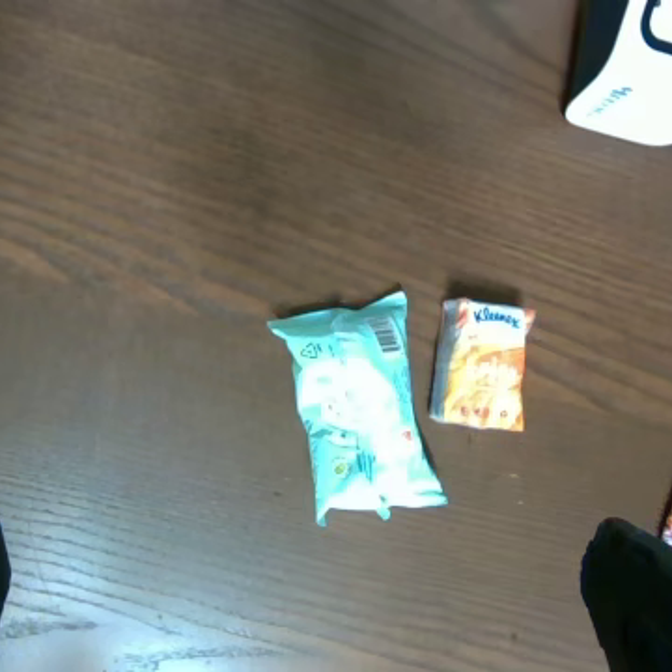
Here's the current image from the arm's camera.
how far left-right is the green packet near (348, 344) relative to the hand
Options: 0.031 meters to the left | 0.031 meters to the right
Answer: 0.031 meters to the right
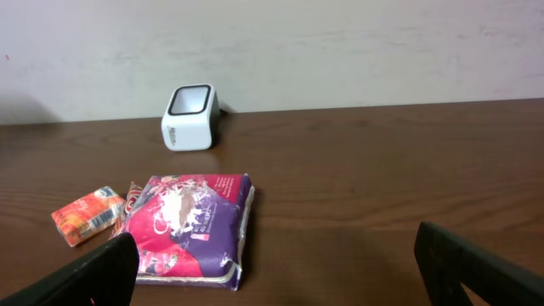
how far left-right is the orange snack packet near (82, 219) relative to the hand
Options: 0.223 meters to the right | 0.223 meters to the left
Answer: 0.223 meters to the left
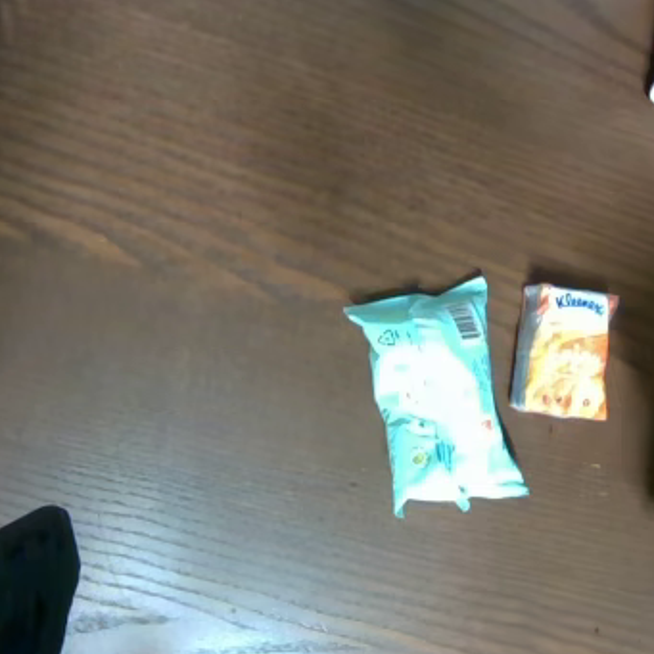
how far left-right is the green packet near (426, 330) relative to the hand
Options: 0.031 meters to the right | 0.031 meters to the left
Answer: 0.031 meters to the right
